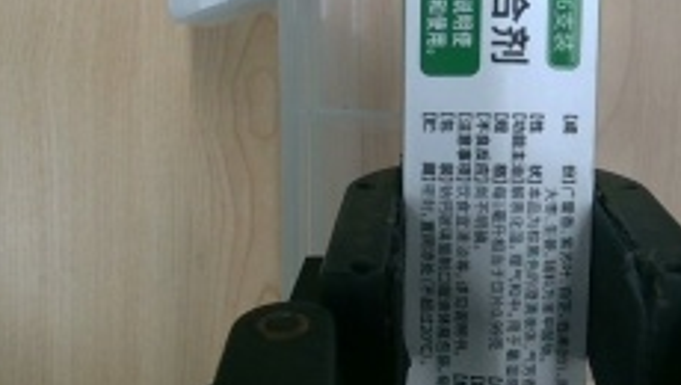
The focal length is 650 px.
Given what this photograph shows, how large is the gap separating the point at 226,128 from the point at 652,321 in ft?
0.62

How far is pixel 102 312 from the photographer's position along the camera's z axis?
248 millimetres

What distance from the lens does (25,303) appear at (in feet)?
0.82

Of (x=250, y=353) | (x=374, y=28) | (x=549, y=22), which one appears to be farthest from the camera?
(x=374, y=28)

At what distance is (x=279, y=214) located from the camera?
0.24 m

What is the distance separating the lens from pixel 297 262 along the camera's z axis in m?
0.24

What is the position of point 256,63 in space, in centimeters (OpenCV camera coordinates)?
(-2.9, -4.6, 23.5)

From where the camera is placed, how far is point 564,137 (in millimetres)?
90

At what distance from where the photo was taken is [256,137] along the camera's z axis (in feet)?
0.78

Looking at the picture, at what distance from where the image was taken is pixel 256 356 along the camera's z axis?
0.07m

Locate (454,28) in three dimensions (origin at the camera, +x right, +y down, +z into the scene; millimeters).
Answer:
(17, -24, 91)

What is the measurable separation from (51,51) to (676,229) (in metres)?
0.23

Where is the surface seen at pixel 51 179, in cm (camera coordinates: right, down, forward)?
(-10.2, -0.5, 24.7)

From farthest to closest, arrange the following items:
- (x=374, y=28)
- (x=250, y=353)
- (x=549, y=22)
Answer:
(x=374, y=28) → (x=549, y=22) → (x=250, y=353)

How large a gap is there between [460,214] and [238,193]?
155mm

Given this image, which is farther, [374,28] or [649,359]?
[374,28]

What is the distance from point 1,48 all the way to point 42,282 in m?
0.09

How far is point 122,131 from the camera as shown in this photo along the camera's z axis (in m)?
0.24

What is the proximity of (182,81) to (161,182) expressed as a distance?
37 millimetres

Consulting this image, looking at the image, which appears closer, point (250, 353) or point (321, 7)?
point (250, 353)

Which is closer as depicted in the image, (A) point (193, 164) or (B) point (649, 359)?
(B) point (649, 359)

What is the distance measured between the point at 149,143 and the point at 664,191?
0.612 feet

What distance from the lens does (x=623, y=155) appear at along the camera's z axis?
221 mm
